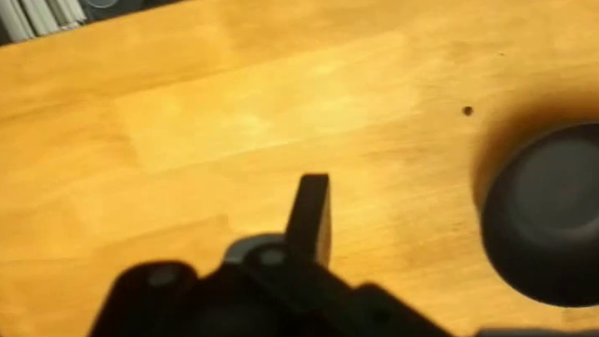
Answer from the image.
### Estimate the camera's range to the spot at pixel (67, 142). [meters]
0.611

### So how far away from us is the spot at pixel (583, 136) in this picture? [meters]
0.512

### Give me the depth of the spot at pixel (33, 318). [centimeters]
69.9

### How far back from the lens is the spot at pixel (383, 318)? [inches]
3.6

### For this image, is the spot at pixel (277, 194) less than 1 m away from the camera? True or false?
True.

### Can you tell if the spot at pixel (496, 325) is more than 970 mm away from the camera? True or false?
False.

